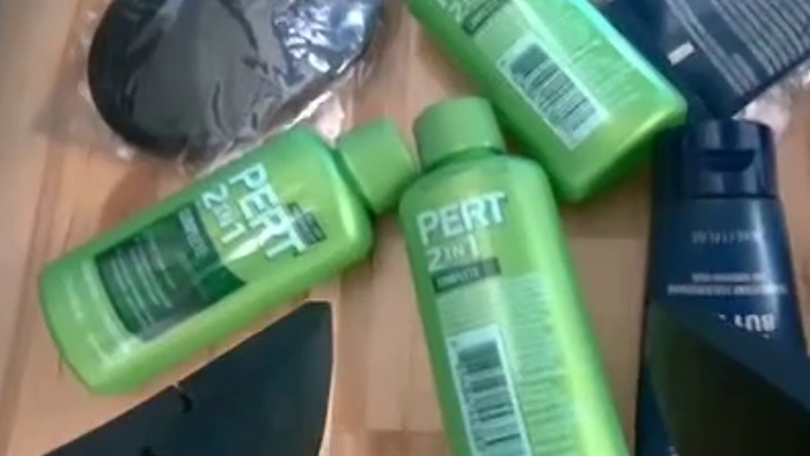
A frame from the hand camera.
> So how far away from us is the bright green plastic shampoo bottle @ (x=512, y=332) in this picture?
147 mm
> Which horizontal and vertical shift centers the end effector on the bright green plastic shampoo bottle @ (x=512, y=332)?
right 6 mm / down 21 mm
